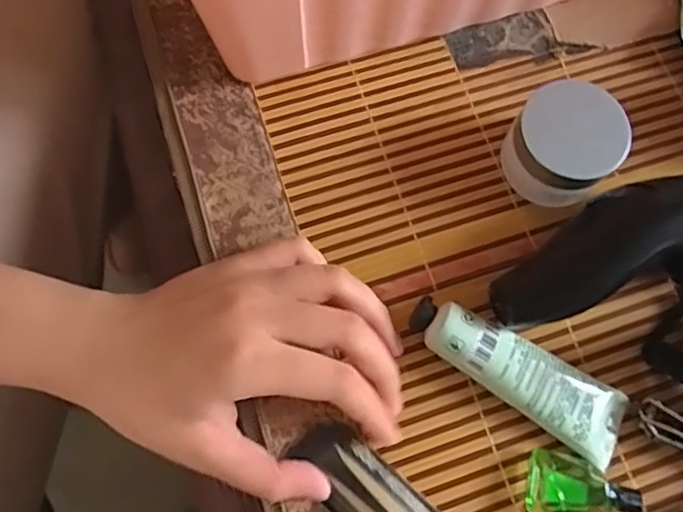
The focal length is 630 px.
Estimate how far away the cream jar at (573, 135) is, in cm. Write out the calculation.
Edges: (502, 144), (632, 143)
Physical size ≈ 6.7 cm
Apparent size = sqrt((632 - 502)^2 + (144 - 143)^2) = 130 px
Depth = focal length * physical size / apparent size = 630 * 6.7 / 130 = 32.5 cm
